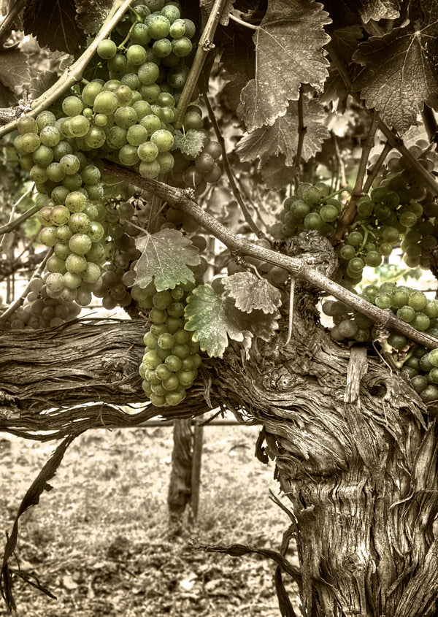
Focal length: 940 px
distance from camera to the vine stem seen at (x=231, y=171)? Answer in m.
Approximately 0.877 meters
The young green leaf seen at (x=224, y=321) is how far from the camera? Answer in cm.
Approximately 69.0 centimeters
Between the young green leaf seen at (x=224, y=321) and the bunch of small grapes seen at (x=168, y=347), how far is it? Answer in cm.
Approximately 4.5 centimeters
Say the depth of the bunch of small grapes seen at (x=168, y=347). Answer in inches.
Approximately 27.2 inches
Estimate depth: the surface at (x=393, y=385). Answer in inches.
Approximately 28.8 inches
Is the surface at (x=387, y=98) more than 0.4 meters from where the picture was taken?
Yes
